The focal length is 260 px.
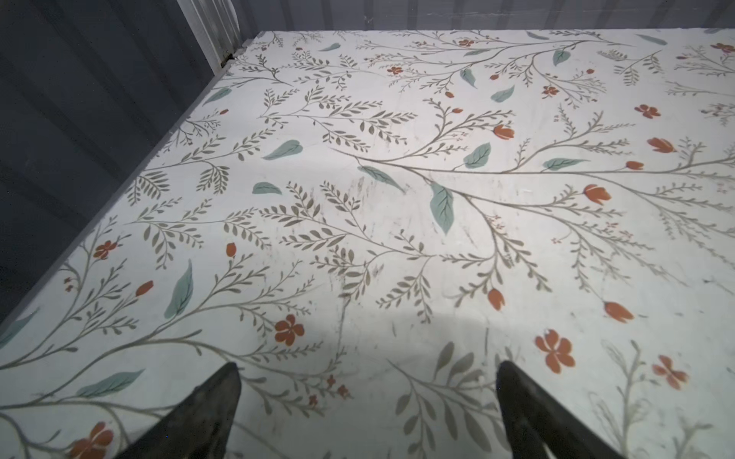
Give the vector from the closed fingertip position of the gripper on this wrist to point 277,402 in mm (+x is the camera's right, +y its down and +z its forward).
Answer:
(-40, 22, 22)

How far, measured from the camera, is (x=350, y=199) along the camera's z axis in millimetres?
177

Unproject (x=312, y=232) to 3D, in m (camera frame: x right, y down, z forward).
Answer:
(-0.035, 0.002, 0.164)

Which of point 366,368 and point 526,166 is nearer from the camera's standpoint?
point 366,368

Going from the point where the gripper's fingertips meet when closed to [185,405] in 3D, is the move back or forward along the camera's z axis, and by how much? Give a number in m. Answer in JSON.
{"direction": "back", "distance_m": 0.022}

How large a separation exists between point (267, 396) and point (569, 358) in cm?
13.9

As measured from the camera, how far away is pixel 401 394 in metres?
0.115

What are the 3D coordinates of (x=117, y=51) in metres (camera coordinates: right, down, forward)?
(-0.246, -0.165, 0.254)

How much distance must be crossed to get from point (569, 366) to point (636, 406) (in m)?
0.025

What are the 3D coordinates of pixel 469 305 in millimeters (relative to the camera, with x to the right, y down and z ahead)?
(53, 37, 133)

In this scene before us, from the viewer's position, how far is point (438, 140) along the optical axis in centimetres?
20.2

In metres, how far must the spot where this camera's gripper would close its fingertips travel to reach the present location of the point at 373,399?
0.028

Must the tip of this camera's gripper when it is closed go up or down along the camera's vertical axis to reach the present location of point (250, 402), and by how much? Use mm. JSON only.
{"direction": "down", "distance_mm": 22}

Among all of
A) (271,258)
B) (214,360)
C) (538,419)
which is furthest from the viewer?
(271,258)

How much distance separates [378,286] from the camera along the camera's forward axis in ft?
0.466

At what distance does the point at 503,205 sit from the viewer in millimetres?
165

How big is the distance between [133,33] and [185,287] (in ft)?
0.942

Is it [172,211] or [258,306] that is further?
[172,211]

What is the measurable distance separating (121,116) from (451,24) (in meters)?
0.392

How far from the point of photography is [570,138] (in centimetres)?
19.5

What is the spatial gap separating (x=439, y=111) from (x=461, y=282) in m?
0.148

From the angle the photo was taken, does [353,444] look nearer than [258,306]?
Yes

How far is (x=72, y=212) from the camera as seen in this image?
8.94 inches

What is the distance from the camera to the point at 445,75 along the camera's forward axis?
0.827 feet

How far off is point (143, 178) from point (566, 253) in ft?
0.973

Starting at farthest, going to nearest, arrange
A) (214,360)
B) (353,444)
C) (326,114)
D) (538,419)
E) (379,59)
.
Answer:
1. (379,59)
2. (326,114)
3. (214,360)
4. (353,444)
5. (538,419)

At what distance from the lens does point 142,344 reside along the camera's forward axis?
134mm
